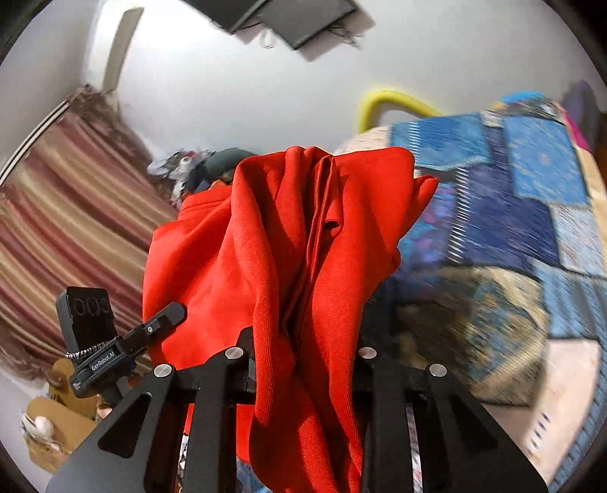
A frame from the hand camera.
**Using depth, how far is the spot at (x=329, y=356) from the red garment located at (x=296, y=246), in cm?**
That's roughly 4.9 centimeters.

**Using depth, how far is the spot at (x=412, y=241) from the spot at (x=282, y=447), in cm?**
That's roughly 36.4 centimeters.

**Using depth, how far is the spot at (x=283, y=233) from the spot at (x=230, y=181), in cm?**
That's roughly 145.3 centimeters.

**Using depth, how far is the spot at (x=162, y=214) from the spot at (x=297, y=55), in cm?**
That's roughly 141.3 centimeters.

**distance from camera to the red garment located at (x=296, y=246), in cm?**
10.3 centimeters or so.

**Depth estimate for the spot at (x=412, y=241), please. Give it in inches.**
Somewhere near 13.9 inches.

